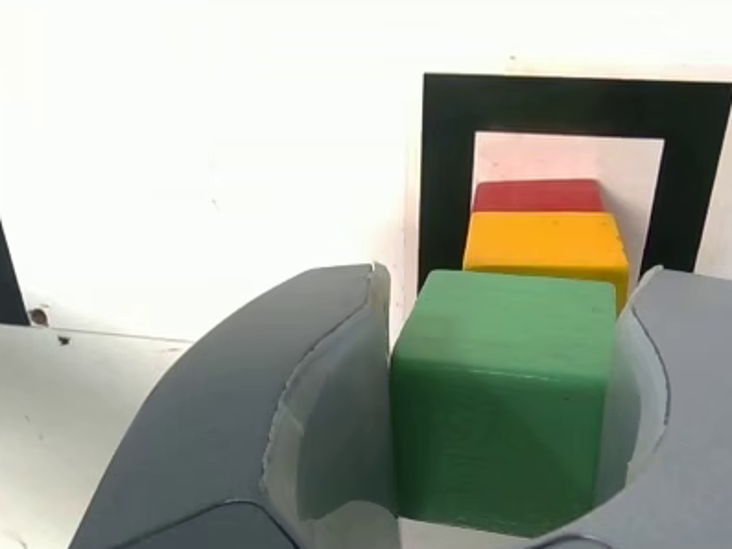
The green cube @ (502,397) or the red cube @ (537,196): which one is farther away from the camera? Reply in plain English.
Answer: Of the two, the green cube @ (502,397) and the red cube @ (537,196), the farther is the red cube.
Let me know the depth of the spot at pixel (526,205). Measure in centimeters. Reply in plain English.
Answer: In camera coordinates, the spot at pixel (526,205) has a depth of 22.7 centimeters.
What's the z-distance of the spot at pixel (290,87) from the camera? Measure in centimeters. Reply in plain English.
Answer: From the lens, the spot at pixel (290,87) is about 25.1 centimeters away.
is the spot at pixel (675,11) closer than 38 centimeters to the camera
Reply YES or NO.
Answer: YES.
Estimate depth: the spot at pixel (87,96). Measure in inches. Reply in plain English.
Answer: The spot at pixel (87,96) has a depth from the camera of 10.5 inches.
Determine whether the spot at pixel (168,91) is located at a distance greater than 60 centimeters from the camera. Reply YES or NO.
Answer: NO.
